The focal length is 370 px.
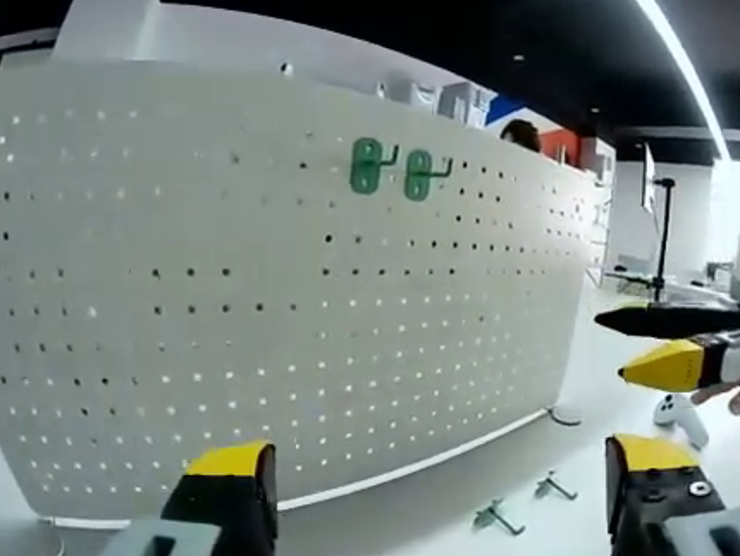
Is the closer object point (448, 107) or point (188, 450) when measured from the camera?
point (188, 450)

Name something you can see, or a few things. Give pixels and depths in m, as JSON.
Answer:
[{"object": "upright white pegboard", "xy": [228, 303], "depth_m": 0.249}]

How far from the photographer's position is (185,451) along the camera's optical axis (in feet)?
0.811

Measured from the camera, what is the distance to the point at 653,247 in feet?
12.520

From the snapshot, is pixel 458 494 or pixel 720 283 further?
pixel 720 283

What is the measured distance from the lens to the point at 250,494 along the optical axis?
0.250 ft

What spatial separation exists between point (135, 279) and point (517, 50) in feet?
11.492

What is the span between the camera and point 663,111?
2956 millimetres

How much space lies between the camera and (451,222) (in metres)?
0.331

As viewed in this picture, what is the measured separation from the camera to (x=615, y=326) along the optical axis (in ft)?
0.807

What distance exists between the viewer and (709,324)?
18.7 cm

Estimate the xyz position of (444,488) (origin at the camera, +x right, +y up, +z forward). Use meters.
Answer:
(0.072, -0.229, 0.344)

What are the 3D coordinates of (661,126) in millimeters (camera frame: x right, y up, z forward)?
(3743, 2063, 3346)

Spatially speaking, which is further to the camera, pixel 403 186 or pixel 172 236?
pixel 403 186

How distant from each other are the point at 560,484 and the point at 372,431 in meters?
0.229

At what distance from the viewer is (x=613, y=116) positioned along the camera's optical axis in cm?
345.0

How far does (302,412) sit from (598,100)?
444.4 centimetres

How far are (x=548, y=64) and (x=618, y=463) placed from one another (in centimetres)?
378.0
